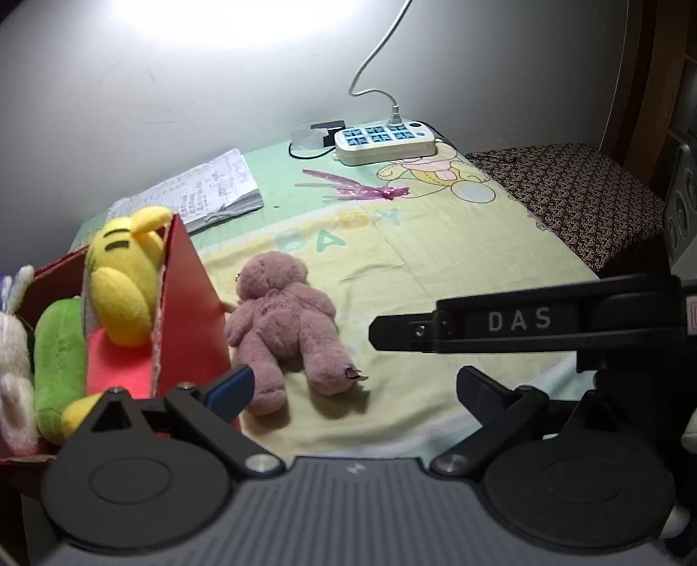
camera-to-point at (476, 58) distance (centimeters) = 58.1
measured depth of the point at (171, 137) (centimeters) = 48.5
depth reading for the point at (363, 328) (centimeters) = 29.8
distance from camera to the point at (373, 225) (centimeters) = 39.6
camera depth of the point at (541, 301) (centimeters) = 7.9
